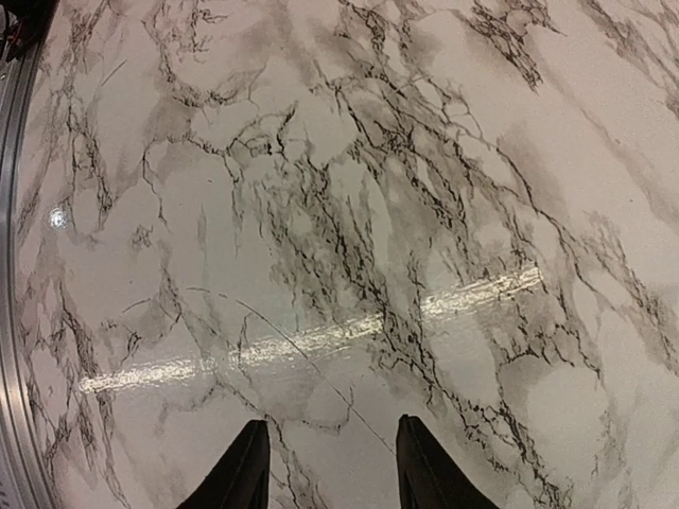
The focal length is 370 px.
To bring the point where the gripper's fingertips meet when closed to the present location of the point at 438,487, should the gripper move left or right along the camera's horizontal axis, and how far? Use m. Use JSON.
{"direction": "right", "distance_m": 0.020}

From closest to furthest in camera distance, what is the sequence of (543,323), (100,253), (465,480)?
(465,480), (543,323), (100,253)

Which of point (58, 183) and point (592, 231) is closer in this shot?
point (592, 231)

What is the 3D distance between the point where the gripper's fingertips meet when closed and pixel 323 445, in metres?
0.07

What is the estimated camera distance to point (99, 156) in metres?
0.21

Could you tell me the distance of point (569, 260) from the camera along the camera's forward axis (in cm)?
14.8

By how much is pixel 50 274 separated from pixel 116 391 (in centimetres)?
10.1

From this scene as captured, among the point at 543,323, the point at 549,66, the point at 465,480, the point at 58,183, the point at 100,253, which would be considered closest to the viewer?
the point at 465,480

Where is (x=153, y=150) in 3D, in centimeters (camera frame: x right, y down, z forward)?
(-11.0, -6.3, 20.3)

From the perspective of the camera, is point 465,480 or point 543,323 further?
point 543,323

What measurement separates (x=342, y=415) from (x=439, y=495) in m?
0.10

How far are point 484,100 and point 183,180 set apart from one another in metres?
0.17

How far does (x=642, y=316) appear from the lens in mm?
135

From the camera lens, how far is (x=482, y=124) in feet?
0.55

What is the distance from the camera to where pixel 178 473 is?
6.45 inches

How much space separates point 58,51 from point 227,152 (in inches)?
10.84

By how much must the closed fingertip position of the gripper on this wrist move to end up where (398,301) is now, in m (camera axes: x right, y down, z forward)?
(0.029, -0.030, 0.067)

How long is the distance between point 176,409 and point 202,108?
0.568ft

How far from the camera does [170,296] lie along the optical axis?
0.597ft

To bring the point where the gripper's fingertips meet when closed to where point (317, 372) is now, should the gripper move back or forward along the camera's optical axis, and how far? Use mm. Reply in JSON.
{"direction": "forward", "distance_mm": 67}

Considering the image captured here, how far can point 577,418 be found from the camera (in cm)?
13.3

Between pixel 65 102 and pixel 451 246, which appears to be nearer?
pixel 451 246

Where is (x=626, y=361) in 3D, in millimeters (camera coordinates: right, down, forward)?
(145, 53, 133)

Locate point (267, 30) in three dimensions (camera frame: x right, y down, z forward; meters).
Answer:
(-0.041, -0.143, 0.204)

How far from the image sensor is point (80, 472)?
0.575 ft

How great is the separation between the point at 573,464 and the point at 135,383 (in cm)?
23.5

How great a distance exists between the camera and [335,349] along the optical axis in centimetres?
16.1
